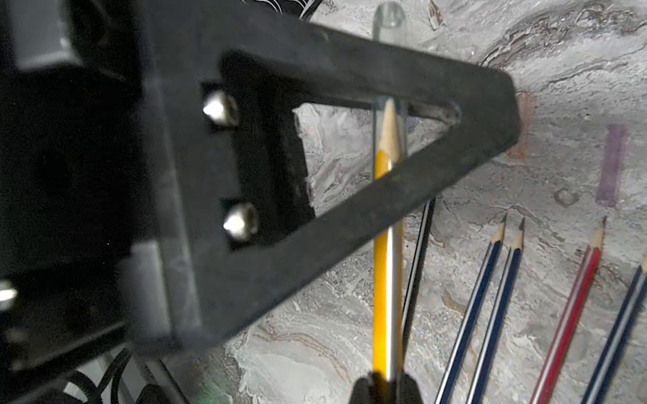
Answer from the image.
Out of the spot at (177,331) and the spot at (449,299), which one is the farther away?
Answer:
The spot at (449,299).
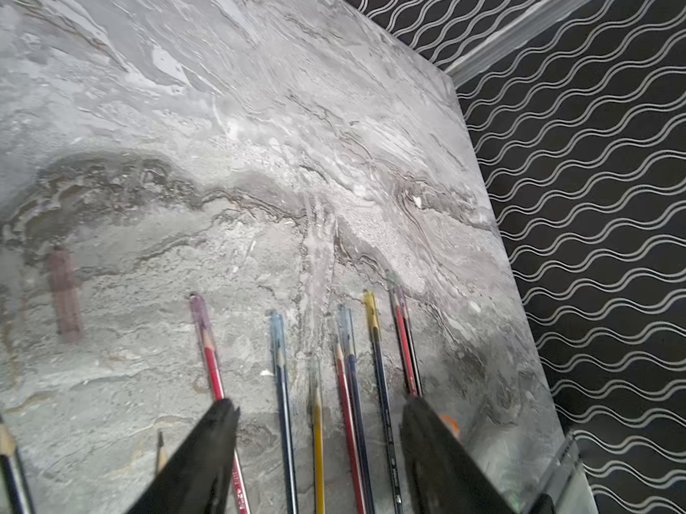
Out of the loose reddish cover near (66,297) and the spot at (680,318), which one is the farther away?
Answer:
The spot at (680,318).
